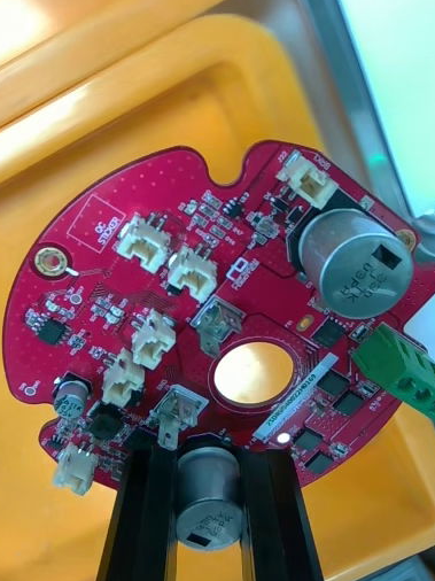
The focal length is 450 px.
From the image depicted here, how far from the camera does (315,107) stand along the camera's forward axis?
217 mm

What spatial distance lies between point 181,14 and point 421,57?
0.14 meters

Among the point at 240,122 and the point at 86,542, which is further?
the point at 86,542

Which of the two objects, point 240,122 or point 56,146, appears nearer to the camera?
point 56,146

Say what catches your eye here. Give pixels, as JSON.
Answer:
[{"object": "circuit board", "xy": [224, 309]}]

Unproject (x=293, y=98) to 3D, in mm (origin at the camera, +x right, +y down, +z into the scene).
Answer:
(26, -67, 152)

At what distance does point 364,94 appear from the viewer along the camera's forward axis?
0.22 metres

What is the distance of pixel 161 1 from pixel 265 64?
3.9 cm

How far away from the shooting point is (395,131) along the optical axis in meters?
0.23

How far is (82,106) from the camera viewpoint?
144 millimetres

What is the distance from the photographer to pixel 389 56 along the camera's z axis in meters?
0.21

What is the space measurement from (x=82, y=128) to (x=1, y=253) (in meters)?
0.11

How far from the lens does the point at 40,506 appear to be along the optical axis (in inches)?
12.19

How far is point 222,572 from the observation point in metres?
0.32

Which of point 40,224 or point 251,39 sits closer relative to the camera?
point 251,39

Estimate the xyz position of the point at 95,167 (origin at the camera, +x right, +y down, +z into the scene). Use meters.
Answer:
(-0.059, -0.060, 0.215)

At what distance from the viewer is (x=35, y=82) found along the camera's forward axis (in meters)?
0.14

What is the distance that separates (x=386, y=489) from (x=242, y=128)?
0.24 metres
